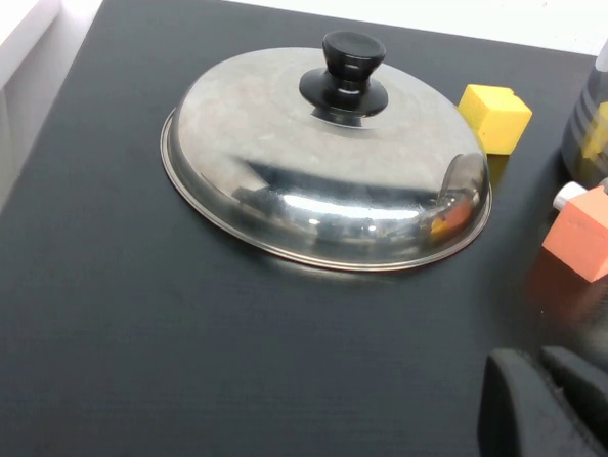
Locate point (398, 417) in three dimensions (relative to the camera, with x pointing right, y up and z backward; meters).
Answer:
(0.043, -0.086, -0.282)

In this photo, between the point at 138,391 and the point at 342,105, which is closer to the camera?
the point at 138,391

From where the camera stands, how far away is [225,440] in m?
0.26

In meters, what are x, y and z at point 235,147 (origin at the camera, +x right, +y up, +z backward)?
(-0.040, 0.047, -0.360)

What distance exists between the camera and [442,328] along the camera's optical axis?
1.079 feet

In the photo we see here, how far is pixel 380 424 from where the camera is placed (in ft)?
0.91

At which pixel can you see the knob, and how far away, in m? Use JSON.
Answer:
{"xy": [343, 73], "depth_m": 0.376}

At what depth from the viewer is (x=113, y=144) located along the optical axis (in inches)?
16.07

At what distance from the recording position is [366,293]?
1.116ft

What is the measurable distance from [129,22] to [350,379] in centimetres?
41.2

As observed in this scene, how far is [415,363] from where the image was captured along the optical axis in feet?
1.01

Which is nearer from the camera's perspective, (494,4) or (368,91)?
(368,91)

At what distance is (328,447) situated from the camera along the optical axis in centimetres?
26.4

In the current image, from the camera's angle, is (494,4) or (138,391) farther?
(494,4)

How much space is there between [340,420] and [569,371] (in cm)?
18.8

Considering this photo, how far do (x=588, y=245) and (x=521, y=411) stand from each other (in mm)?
321

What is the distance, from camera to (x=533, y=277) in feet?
1.23

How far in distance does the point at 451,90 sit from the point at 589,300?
9.96 inches
